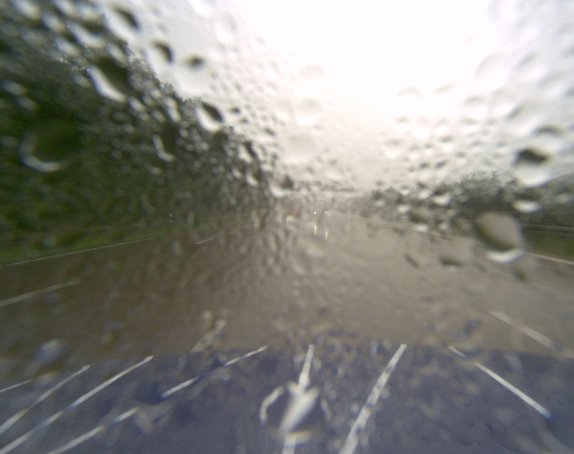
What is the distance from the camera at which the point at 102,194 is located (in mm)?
21127

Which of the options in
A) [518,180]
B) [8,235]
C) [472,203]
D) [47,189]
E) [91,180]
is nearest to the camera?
[8,235]

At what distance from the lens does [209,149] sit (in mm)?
63655

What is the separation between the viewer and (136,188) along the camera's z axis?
2743 centimetres

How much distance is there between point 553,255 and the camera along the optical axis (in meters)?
7.56

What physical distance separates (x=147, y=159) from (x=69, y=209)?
815 inches

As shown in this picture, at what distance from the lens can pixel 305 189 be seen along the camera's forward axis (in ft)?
215

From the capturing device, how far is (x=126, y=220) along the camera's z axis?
22745 mm

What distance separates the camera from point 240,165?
67.1 m

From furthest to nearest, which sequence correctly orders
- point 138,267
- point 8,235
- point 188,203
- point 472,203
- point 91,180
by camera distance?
1. point 472,203
2. point 188,203
3. point 91,180
4. point 8,235
5. point 138,267

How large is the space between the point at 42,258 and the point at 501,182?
5721 cm

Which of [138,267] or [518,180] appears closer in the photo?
[138,267]

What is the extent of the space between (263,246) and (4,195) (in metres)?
13.6

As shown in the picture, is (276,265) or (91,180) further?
(91,180)

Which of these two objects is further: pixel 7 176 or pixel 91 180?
pixel 91 180

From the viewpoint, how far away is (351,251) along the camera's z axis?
33.0 feet

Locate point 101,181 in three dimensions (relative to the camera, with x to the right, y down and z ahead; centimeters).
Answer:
(-1339, -339, 2107)

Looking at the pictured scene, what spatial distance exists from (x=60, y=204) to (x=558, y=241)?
24.1 m

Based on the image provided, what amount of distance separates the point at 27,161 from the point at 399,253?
2735 centimetres

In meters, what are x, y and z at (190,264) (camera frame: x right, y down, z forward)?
(-2.88, 1.13, 8.69)

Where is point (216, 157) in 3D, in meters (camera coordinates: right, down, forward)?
(-13.11, -13.35, 52.14)

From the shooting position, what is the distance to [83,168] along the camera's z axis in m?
23.7

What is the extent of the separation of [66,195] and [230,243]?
1220cm
